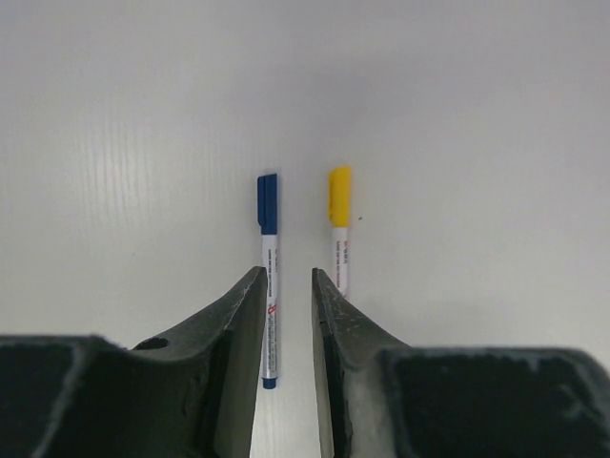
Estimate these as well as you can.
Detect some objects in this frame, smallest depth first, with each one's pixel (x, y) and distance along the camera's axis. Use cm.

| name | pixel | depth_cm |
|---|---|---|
| blue capped marker | [267, 185] | 24.3 |
| yellow capped marker | [338, 196] | 25.0 |

